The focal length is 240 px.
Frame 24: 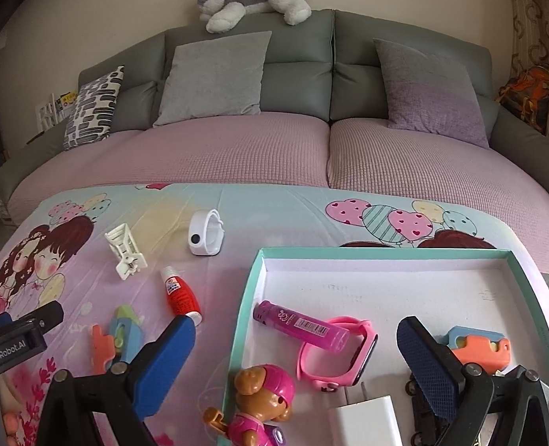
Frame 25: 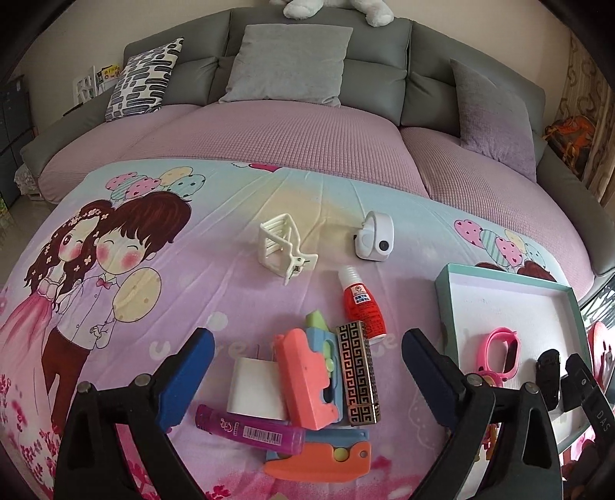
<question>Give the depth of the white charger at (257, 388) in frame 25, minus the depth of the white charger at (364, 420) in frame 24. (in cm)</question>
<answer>4 cm</answer>
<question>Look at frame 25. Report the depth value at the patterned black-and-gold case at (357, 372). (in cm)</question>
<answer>15 cm</answer>
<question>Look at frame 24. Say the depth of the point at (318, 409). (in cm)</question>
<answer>13 cm</answer>
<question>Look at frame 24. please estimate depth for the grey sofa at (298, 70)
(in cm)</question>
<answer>80 cm</answer>
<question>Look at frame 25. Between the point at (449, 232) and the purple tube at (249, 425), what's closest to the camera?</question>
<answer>the purple tube at (249, 425)</answer>
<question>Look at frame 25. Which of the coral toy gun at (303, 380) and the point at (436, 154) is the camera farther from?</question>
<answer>the point at (436, 154)</answer>
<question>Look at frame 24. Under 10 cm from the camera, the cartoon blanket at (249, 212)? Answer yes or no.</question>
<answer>no</answer>
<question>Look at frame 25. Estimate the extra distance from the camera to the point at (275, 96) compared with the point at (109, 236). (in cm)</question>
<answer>38 cm</answer>
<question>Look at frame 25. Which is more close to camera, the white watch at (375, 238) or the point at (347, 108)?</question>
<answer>the white watch at (375, 238)</answer>
